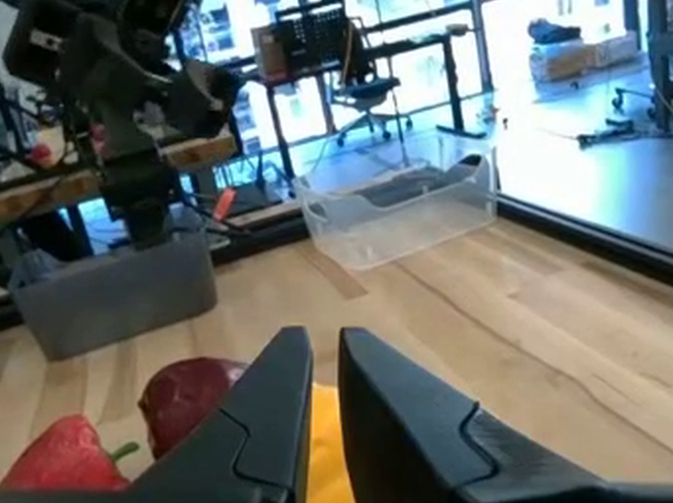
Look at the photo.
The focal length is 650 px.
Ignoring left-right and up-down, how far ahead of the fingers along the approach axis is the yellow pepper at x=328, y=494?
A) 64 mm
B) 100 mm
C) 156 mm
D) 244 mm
C
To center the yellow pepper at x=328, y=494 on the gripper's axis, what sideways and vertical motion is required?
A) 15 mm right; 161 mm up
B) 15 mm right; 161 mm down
B
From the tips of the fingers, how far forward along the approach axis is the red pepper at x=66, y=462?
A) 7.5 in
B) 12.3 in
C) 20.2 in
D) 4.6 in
A
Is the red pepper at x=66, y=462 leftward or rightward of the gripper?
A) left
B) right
A
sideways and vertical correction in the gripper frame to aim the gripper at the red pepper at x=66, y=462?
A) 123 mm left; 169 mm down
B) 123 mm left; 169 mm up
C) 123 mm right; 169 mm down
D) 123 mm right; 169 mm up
A
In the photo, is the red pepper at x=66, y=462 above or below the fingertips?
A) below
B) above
A
